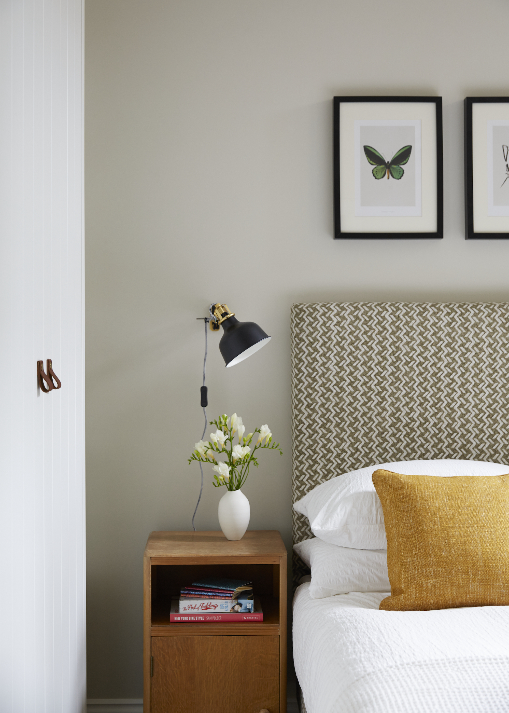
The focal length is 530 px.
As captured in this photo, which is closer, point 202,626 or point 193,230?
point 202,626

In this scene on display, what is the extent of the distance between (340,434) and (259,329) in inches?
20.7

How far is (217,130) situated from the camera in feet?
6.46

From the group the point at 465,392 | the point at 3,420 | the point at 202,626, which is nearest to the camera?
the point at 3,420

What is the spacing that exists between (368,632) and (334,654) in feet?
0.29

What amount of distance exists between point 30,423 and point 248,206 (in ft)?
4.01

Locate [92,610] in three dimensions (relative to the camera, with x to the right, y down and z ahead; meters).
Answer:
(-0.59, 0.93, 1.94)

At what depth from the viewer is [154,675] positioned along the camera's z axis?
1585mm

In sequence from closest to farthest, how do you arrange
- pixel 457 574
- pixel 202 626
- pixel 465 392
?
pixel 457 574 < pixel 202 626 < pixel 465 392

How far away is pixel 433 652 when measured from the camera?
1.04m

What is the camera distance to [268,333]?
1980 millimetres

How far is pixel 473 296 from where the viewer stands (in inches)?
79.4

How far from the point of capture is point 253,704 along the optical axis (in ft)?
5.24

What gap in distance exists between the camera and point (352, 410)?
6.25ft

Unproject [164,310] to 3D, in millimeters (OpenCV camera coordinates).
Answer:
(-333, -170, 1963)

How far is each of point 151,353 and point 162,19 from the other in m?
1.23

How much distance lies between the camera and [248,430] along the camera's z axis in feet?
6.51

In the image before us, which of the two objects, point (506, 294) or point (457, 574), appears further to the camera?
point (506, 294)

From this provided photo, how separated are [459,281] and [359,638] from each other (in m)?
1.36

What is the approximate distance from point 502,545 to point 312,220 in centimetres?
125

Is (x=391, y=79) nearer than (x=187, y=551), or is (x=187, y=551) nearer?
(x=187, y=551)

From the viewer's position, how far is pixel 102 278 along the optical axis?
196 centimetres

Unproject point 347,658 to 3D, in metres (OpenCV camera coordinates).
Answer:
(0.19, 0.62, 1.08)
